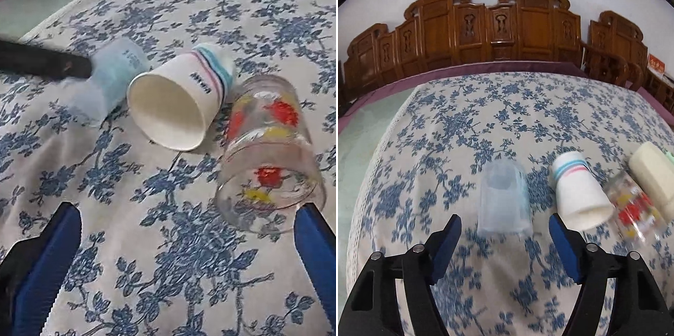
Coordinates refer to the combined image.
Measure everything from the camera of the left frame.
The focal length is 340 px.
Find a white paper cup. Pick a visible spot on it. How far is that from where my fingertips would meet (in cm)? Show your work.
Where the fingertips would meet: at (190, 214), depth: about 12.9 cm
White paper cup: at (179, 103), depth: about 25.6 cm
Forward = object depth - fingertip depth = 25.6 - 12.9 = 12.7 cm
Right of the fingertips: about -0.7 cm
Down from the fingertips: about -5.0 cm
Total distance = sqrt(forward^2 + right^2 + down^2) = sqrt(12.7^2 + (-0.7)^2 + (-5.0)^2) = 13.7 cm
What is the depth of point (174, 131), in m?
0.274
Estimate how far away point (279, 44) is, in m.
0.382
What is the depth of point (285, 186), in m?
0.233
